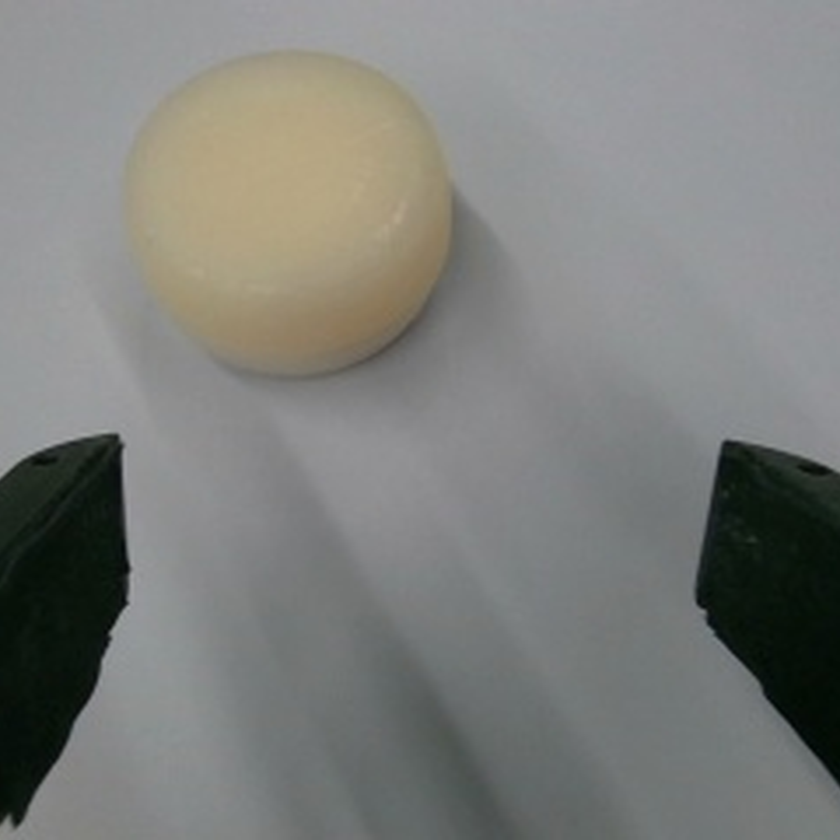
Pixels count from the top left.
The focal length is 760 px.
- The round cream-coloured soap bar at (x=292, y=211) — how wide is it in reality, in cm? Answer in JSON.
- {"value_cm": 6.2}
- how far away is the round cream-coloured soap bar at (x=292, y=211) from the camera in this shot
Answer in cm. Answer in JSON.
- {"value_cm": 13.7}
